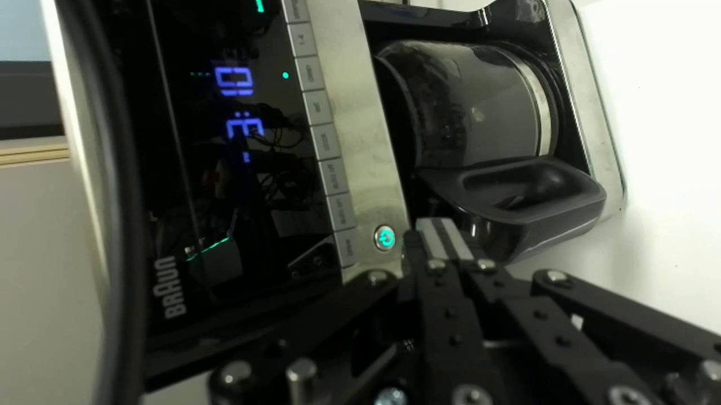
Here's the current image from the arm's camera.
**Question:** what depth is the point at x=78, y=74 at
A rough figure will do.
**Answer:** I'd estimate 5 inches.

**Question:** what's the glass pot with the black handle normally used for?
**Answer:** holding and pouring coffee

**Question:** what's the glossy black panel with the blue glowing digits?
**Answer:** It's the front display panel of a Braun coffee maker.

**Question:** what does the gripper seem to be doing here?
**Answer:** It seems to be reaching for the lit power button on the coffee maker.

